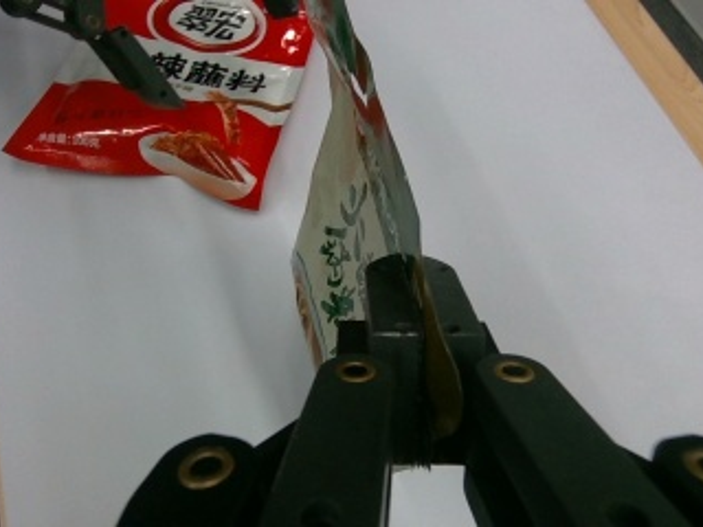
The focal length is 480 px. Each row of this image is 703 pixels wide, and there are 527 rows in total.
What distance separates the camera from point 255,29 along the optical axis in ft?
1.166

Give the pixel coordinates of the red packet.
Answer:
(172,108)

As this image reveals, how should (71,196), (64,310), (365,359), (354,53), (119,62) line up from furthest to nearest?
1. (71,196)
2. (64,310)
3. (119,62)
4. (354,53)
5. (365,359)

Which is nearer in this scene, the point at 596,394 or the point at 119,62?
the point at 119,62

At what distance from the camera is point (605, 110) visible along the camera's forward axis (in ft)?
1.226

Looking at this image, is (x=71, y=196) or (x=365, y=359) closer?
(x=365, y=359)

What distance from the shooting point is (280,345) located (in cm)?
27.1

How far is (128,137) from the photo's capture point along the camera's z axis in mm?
287

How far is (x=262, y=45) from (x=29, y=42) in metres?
0.158

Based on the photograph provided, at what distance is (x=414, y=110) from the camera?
0.351 m

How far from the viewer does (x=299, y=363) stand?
26.8 cm

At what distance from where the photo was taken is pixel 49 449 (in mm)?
238

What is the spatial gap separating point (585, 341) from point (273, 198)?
217mm

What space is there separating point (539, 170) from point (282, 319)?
21.3 cm

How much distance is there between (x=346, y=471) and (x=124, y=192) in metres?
0.288

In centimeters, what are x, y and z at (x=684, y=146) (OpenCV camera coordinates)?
(26.4, -9.3, 36.9)

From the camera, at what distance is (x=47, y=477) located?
23.4cm

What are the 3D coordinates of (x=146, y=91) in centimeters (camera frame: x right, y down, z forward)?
(-9.1, -7.7, 21.5)
